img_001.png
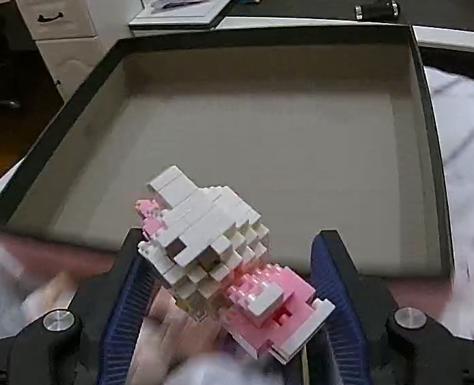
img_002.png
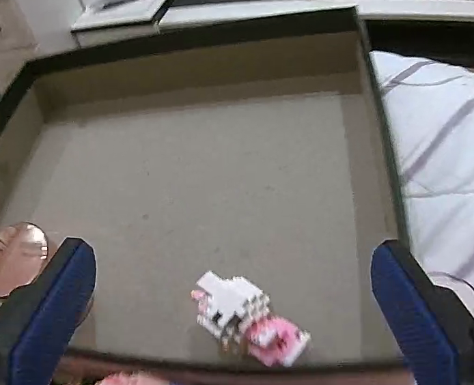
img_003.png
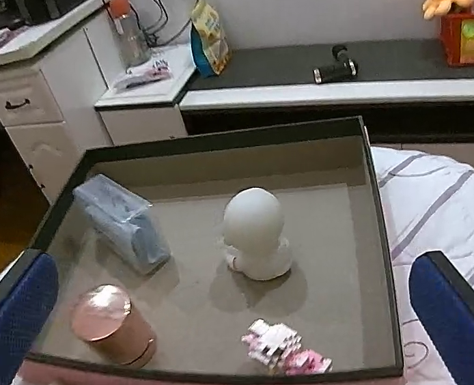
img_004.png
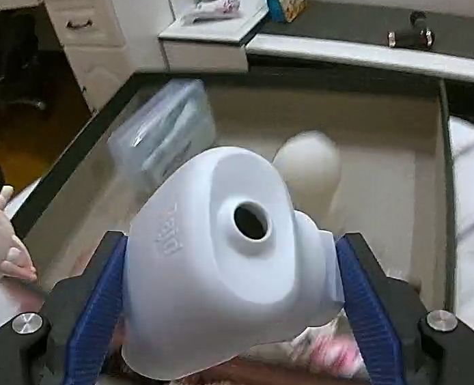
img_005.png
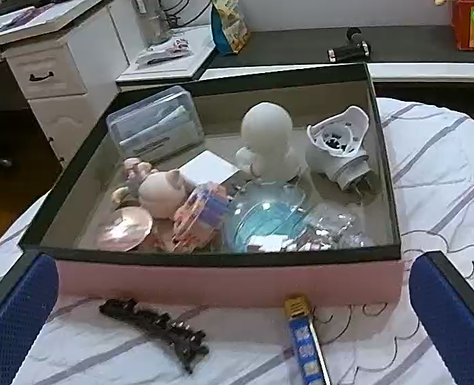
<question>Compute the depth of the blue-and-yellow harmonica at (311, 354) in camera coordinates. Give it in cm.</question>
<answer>23.4cm</answer>
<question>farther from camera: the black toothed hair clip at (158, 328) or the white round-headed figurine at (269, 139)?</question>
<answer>The white round-headed figurine</answer>
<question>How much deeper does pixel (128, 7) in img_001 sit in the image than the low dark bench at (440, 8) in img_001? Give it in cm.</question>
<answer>20.2cm</answer>
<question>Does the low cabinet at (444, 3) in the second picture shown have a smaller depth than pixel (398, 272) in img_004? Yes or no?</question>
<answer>No</answer>
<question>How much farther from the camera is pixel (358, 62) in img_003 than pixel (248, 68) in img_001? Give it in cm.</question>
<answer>79.5cm</answer>
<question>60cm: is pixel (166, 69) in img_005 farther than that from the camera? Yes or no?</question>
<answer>Yes</answer>
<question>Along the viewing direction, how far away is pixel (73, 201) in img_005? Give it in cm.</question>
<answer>37.1cm</answer>
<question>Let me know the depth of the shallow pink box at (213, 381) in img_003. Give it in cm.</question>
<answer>21.4cm</answer>
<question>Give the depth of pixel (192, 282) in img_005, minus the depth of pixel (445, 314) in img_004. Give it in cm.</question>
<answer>19.8cm</answer>
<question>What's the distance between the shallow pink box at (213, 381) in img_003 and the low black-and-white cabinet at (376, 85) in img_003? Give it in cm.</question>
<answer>100.3cm</answer>
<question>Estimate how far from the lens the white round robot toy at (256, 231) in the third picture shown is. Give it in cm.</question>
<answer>28.8cm</answer>
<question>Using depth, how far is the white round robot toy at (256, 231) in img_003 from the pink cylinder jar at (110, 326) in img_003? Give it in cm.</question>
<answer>11.7cm</answer>
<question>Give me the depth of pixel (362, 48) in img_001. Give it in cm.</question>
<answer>33.2cm</answer>
